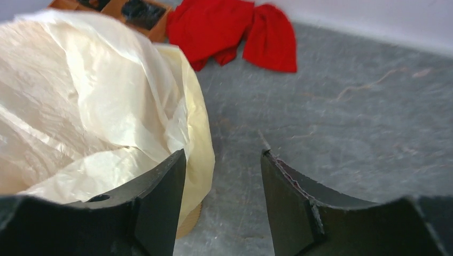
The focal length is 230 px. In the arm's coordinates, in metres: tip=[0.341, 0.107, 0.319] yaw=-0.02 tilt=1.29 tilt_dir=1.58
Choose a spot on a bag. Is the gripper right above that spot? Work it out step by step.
Bag: pixel (91, 112)
Spot straight below the gripper: (244, 201)
Error right in the image: about -0.111 m
Error up in the image: about 0.044 m
Image right, in the arm's axes = (cos(yaw), sin(yaw)) = (cos(-0.02), sin(-0.02)) = (1.000, -0.020)
Image up, in the arm's axes = (-sin(yaw), cos(yaw)) = (0.020, 1.000)
Move = error right * image right + error up * image up = -0.111 * (1.000, -0.020) + 0.044 * (0.020, 1.000) = (-0.110, 0.046) m
New position = tip + move = (0.341, 0.107) + (-0.110, 0.046) = (0.231, 0.153) m
Distance to move = sqrt((-0.110)^2 + 0.046^2) = 0.119 m
Lined up (within 0.02 m)? 0.119 >= 0.02, so no
